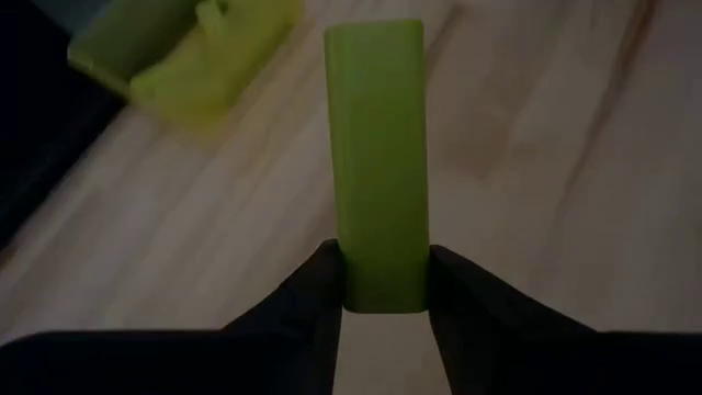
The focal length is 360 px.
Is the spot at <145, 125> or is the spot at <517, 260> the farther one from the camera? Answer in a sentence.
It would be the spot at <145, 125>.
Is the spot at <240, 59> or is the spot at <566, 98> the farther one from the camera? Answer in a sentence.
It would be the spot at <240, 59>.
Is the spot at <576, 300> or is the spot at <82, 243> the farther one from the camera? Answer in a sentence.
It would be the spot at <82, 243>.
